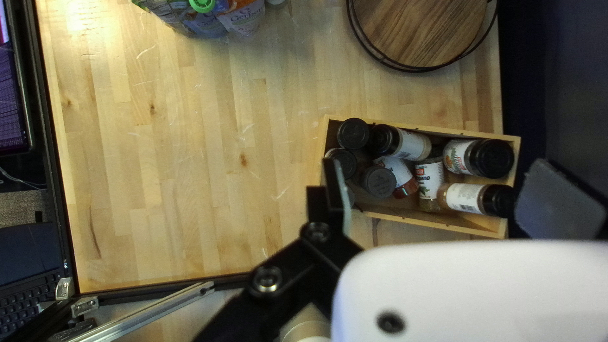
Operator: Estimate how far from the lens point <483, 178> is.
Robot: Approximately 52.2 cm.
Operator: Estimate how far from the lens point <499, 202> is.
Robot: Approximately 44.1 cm.
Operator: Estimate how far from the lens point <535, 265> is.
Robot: Approximately 8.2 cm.
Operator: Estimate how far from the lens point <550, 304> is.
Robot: Approximately 7.0 cm.
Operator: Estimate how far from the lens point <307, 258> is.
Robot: Approximately 11.1 cm.
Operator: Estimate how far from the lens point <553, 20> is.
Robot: Approximately 65.1 cm.
